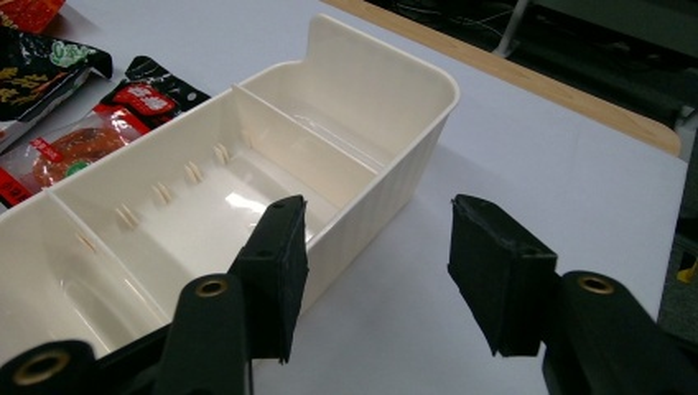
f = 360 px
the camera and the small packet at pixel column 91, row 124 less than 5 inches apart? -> No
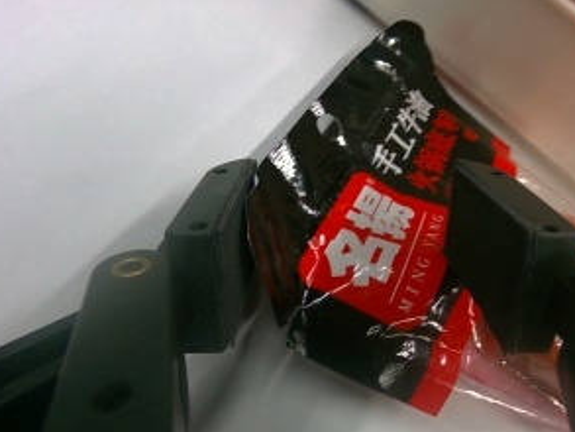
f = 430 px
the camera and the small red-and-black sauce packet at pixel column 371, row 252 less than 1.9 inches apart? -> No
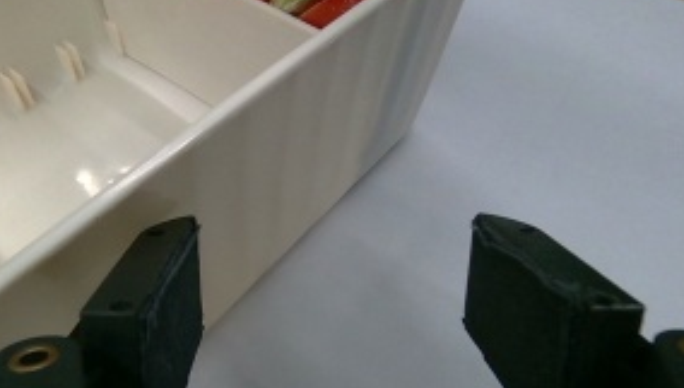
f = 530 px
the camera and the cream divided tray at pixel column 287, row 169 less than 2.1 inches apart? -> No
